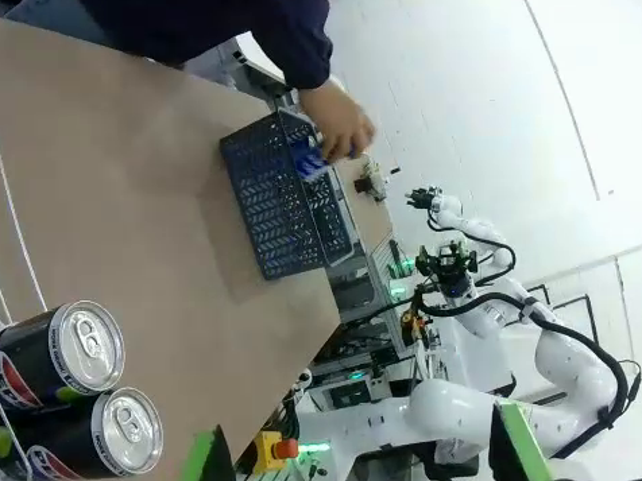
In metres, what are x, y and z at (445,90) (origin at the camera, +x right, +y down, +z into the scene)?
(1.194, -1.480, 4.514)

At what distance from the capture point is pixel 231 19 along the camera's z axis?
71.3 centimetres

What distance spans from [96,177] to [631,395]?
3.422 feet

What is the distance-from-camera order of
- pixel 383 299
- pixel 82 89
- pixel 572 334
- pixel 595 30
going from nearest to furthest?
pixel 82 89, pixel 572 334, pixel 383 299, pixel 595 30

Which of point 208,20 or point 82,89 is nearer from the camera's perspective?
point 82,89

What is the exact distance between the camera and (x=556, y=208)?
168.47 inches

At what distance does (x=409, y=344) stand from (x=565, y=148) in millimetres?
2667

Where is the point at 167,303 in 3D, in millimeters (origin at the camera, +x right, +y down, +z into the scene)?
(-193, 77, 589)

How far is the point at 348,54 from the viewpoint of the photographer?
4778mm

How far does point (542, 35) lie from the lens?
4174 mm

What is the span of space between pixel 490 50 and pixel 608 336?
306.2cm

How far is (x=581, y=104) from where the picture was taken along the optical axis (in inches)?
162.31

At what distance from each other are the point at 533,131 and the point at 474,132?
579mm

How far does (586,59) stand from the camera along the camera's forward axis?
4.065m

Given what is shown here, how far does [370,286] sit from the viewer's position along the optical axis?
3076 millimetres

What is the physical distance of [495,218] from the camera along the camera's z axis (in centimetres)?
446.9

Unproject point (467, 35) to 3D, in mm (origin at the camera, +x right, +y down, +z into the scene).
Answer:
(1408, -2057, 4405)

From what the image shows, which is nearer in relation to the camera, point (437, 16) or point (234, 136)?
point (234, 136)

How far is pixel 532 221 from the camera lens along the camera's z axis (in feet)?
14.306

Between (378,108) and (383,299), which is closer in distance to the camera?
(383,299)

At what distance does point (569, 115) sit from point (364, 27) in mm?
2215

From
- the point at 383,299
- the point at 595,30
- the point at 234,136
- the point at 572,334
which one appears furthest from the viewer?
the point at 595,30

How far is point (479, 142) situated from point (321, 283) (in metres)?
3.758
